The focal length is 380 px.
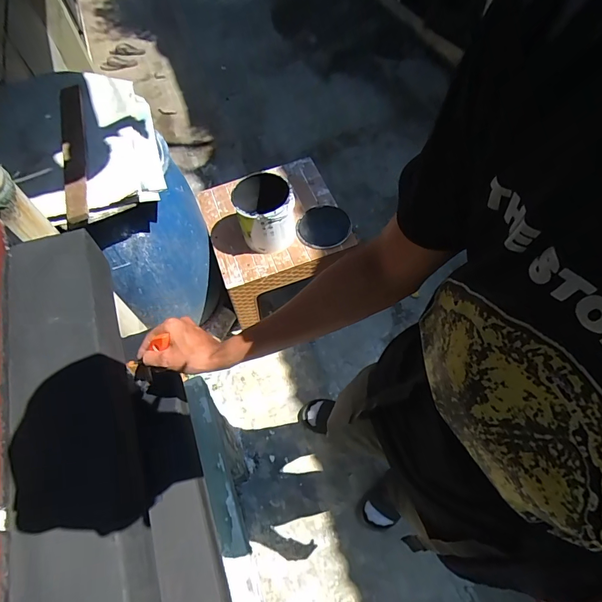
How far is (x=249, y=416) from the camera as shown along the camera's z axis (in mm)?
1423

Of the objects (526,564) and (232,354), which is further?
(232,354)

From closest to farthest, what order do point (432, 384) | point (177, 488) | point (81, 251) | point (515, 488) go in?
point (515, 488), point (432, 384), point (81, 251), point (177, 488)

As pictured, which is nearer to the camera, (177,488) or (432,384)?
(432,384)

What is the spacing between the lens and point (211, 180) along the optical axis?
85.93 inches

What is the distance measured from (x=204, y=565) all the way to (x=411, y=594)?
91.1cm

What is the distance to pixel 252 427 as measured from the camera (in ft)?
4.637

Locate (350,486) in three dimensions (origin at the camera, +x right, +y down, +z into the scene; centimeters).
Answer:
(16.9, 63.5, 131.5)

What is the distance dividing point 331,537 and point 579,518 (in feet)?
3.875

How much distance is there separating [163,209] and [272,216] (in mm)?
302

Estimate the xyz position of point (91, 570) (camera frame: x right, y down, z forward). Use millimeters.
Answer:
(-169, 217, 309)

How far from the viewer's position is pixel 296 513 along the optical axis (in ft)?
4.171

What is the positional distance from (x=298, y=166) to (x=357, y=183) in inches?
25.38

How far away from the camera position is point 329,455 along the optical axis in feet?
4.514

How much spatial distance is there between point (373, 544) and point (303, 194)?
119.7 centimetres

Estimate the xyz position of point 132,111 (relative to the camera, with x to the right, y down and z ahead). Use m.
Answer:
(-0.453, -0.510, 1.032)

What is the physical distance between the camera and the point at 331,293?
0.452 meters

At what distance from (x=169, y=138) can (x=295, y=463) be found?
202.0cm

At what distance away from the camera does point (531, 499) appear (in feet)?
0.896

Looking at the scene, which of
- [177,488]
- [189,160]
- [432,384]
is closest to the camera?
[432,384]

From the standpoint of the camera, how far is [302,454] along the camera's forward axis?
1.371 meters

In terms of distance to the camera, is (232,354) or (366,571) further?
(366,571)

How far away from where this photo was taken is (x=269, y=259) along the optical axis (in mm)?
1268
